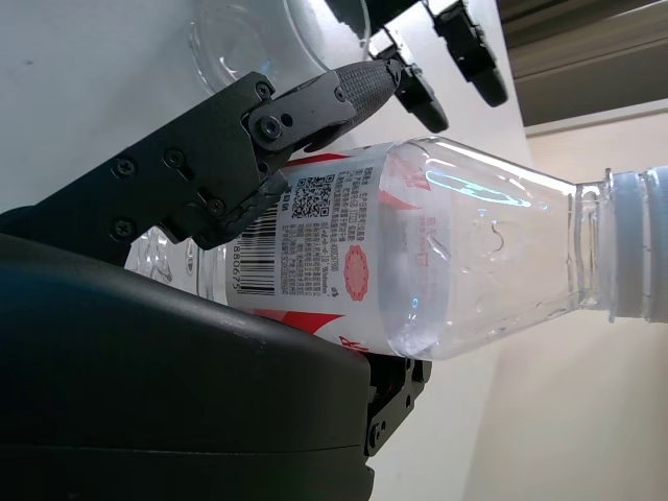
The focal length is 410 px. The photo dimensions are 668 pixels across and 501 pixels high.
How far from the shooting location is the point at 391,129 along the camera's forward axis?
413 mm

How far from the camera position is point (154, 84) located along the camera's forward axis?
0.217m

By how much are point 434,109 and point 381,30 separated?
7.4 cm

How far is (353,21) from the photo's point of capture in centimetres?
27.9

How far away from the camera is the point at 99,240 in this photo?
70mm

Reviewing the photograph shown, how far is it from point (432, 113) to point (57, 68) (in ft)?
0.842

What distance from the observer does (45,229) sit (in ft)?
0.213

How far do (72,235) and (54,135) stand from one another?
148mm

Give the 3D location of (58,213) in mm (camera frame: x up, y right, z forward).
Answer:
(6, -46, 66)

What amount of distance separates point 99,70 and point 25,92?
36 mm

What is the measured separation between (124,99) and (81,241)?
169 mm

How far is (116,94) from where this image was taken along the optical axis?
0.659ft

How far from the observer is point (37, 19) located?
0.578 feet

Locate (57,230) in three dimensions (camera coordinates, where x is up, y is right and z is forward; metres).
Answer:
(0.003, -0.046, 0.066)

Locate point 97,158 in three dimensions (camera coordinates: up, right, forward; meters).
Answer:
(0.044, -0.117, 0.194)

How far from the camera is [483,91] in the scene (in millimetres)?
311

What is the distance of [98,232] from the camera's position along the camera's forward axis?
2.73 inches

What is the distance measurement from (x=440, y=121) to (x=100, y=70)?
0.252m
